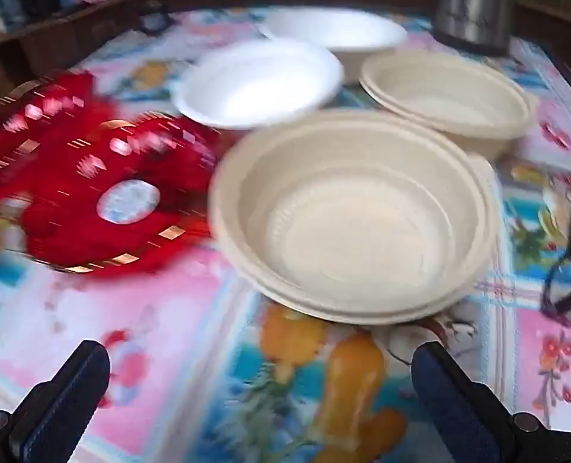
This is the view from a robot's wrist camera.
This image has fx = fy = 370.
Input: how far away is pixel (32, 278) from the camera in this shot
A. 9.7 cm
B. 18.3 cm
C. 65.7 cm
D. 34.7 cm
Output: B
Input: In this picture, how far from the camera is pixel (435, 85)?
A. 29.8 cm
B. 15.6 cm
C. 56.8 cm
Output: A
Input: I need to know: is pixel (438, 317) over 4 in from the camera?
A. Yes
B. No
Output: A
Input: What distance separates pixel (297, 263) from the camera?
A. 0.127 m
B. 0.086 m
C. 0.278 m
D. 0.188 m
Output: D
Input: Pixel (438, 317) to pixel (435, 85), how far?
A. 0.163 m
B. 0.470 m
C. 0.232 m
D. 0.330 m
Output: C
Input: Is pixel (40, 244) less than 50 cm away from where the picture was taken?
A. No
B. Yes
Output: B
